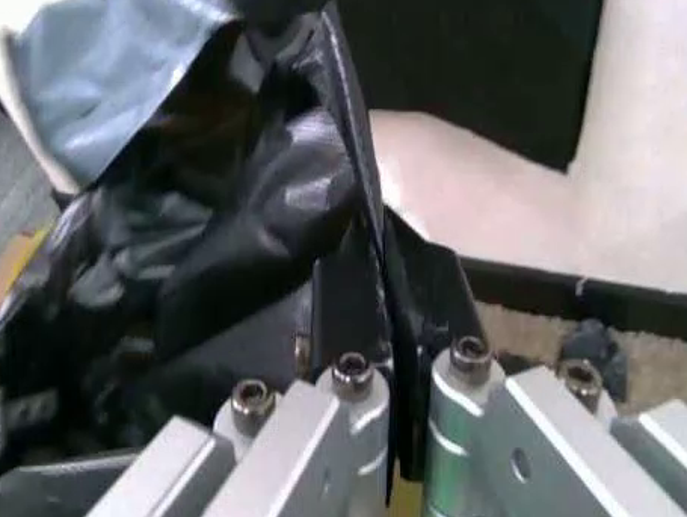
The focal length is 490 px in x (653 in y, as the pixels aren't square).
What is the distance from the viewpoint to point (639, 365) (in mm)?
523

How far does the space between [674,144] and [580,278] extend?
0.562ft

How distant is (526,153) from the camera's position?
0.386 metres

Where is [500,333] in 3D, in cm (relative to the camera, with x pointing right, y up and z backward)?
(17.8, -6.3, -56.8)

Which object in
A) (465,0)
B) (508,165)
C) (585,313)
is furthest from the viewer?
(585,313)

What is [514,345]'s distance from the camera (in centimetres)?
55.8

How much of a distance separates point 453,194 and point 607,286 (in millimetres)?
182

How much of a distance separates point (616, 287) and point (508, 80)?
0.839ft

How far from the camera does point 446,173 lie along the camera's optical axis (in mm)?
467

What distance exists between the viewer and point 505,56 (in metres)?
0.344

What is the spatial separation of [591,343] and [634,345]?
0.148ft

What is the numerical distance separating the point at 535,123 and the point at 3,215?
0.960 meters

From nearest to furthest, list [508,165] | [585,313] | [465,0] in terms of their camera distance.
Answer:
[465,0] < [508,165] < [585,313]

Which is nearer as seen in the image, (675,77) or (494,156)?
(675,77)

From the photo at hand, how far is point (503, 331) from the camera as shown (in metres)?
0.569

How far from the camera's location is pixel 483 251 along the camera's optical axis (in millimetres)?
507

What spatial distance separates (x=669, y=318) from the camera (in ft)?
1.686

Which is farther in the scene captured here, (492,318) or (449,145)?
(492,318)

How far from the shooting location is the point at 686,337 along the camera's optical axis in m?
0.520

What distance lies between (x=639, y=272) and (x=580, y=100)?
0.174 metres

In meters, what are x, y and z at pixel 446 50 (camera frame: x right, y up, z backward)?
(0.075, 0.114, -0.359)

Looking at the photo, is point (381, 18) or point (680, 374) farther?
point (680, 374)

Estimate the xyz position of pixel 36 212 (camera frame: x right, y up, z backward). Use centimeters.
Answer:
(-57.7, 6.5, -89.5)
